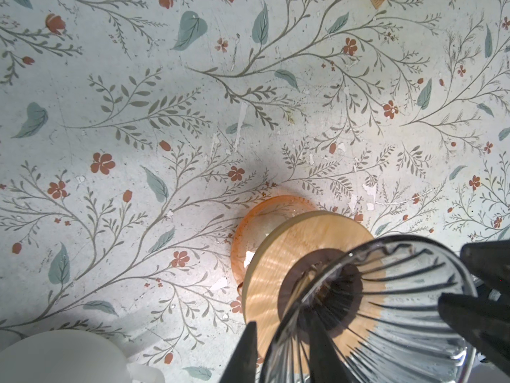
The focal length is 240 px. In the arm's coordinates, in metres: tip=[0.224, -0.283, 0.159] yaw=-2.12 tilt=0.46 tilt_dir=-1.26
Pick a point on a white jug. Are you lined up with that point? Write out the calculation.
White jug: at (47, 370)
Going straight down, the gripper lands at: (254, 280)
Gap right in the image ~ -0.129 m
Gap up in the image ~ -0.066 m
Image right, in the arm's axes = (cos(yaw), sin(yaw)) = (cos(-2.12), sin(-2.12)) = (-0.522, -0.853)
Image up, in the arm's axes = (-sin(yaw), cos(yaw)) = (0.853, -0.522)
Move = gap right * image right + gap up * image up = -0.129 * (-0.522, -0.853) + (-0.066) * (0.853, -0.522) = (0.011, 0.144) m
Target = tip + move = (0.224, -0.283) + (0.011, 0.144) = (0.235, -0.139) m
Length of the move = sqrt(0.011**2 + 0.144**2) = 0.144 m
Lined up (within 0.02 m)? 0.144 >= 0.02, so no
